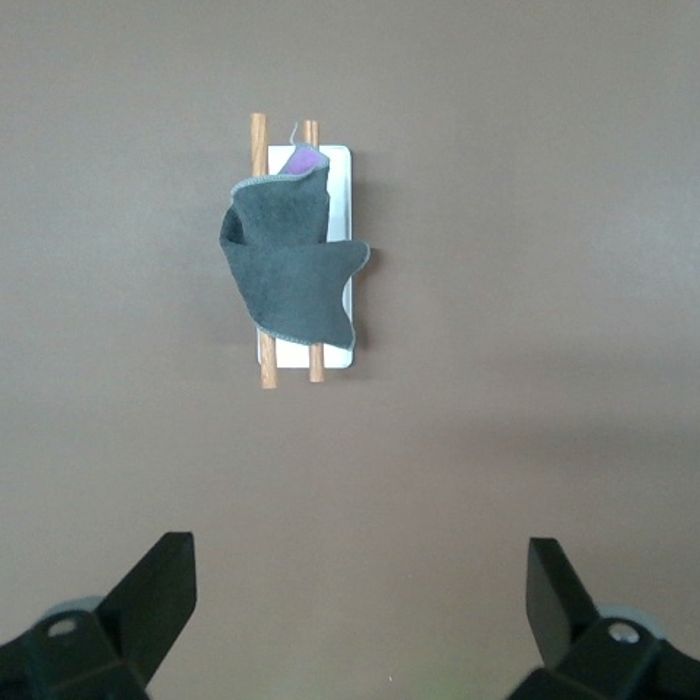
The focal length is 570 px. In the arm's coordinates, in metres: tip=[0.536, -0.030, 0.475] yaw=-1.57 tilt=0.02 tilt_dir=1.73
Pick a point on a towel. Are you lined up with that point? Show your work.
Towel: pixel (285, 271)
Spot straight below the gripper: (397, 372)
Error right in the image ≈ -0.093 m
Error up in the image ≈ 0.106 m
Image right, in the arm's axes = (cos(yaw), sin(yaw)) = (cos(-1.57), sin(-1.57)) = (0.001, -1.000)
Image up, in the arm's axes = (-sin(yaw), cos(yaw)) = (1.000, 0.001)
Move = error right * image right + error up * image up = -0.093 * (0.001, -1.000) + 0.106 * (1.000, 0.001) = (0.106, 0.093) m
Target = tip + move = (0.536, -0.030) + (0.106, 0.093) = (0.642, 0.063) m
Length of the move = sqrt(0.106^2 + 0.093^2) = 0.141 m
Lined up (within 0.02 m)? 0.141 >= 0.02, so no
